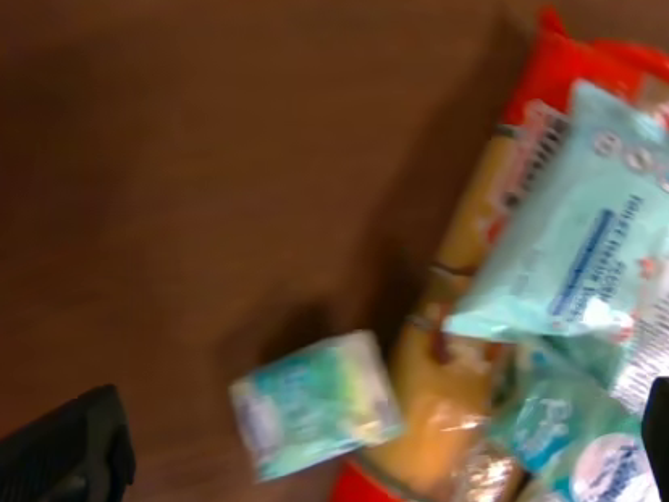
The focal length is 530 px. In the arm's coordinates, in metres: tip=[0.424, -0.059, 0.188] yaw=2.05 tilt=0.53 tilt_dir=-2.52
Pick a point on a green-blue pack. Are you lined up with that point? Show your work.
Green-blue pack: pixel (631, 184)
Going straight down, the gripper lands at: (415, 316)
Offset right in the picture ~ 0.093 m
Offset up in the picture ~ 0.062 m
Picture right, in the arm's axes = (cos(yaw), sin(yaw)) = (cos(2.05), sin(2.05)) = (-0.461, 0.887)
Picture up, in the arm's axes = (-sin(yaw), cos(yaw)) = (-0.887, -0.461)
Move = offset right * picture right + offset up * picture up = 0.093 * (-0.461, 0.887) + 0.062 * (-0.887, -0.461) = (-0.098, 0.054) m
Target = tip + move = (0.424, -0.059) + (-0.098, 0.054) = (0.326, -0.005) m
Length of the move = sqrt((-0.098)**2 + 0.054**2) = 0.112 m
Lined up (within 0.02 m)? 0.112 >= 0.02, so no
